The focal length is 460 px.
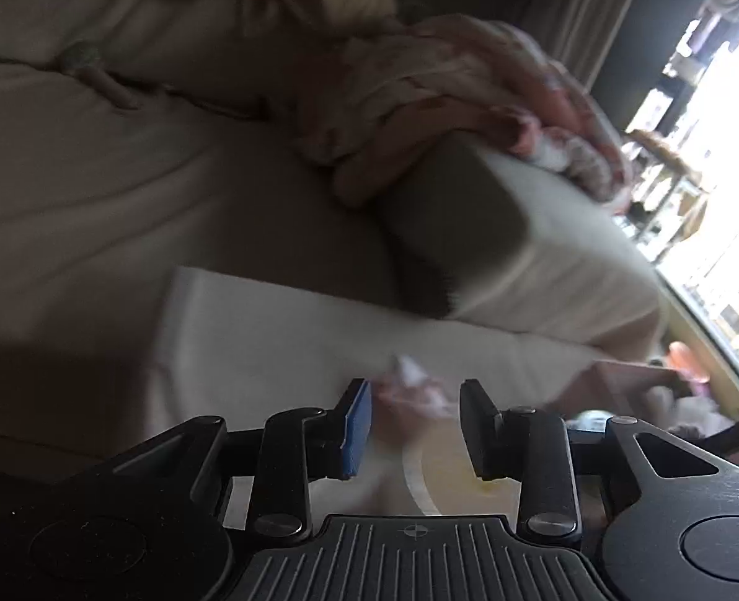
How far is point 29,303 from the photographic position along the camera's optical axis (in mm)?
346

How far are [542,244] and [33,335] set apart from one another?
0.474 m

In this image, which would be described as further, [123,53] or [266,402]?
[123,53]

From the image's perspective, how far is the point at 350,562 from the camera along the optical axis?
5.4 centimetres

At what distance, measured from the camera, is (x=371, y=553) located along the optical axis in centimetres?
5.6

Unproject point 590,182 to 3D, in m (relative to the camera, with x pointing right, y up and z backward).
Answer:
(0.296, 0.158, -0.561)

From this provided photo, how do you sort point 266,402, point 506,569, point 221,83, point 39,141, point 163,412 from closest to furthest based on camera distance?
point 506,569
point 163,412
point 266,402
point 39,141
point 221,83

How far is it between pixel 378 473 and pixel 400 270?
0.338 metres

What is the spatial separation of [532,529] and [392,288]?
51.8 cm

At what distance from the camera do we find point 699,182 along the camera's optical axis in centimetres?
175.8

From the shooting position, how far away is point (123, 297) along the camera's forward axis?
400mm

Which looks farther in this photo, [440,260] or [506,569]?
[440,260]

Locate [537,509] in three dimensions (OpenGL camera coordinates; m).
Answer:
(0.026, -0.034, -0.066)

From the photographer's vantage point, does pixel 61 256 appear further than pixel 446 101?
No

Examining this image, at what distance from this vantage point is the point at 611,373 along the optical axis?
0.400 m

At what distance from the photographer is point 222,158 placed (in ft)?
2.069

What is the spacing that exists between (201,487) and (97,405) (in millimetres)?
342

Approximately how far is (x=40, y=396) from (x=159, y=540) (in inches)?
14.74

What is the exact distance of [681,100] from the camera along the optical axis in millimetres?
2065

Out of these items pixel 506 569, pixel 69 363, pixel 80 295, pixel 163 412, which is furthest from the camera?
pixel 80 295

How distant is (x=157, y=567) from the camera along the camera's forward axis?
50 millimetres

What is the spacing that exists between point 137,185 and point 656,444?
572 millimetres

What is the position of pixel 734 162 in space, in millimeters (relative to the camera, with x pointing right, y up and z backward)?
(1963, 733, -1854)
